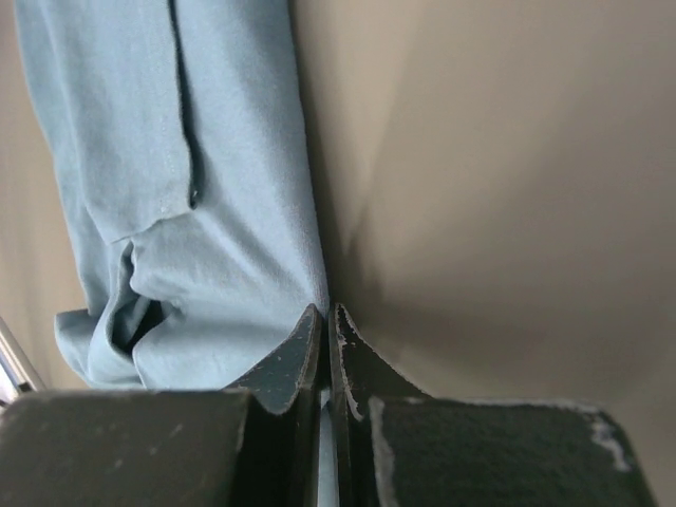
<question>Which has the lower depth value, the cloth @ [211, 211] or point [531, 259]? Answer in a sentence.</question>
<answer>Comparing the cloth @ [211, 211] with point [531, 259], the nearer to the camera is point [531, 259].</answer>
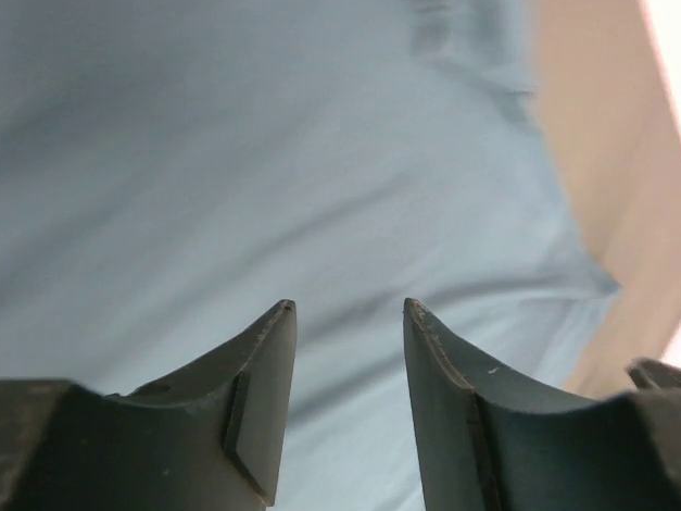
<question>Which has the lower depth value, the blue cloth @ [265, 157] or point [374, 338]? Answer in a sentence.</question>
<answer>Comparing the blue cloth @ [265, 157] with point [374, 338], the nearer to the camera is the blue cloth @ [265, 157].</answer>
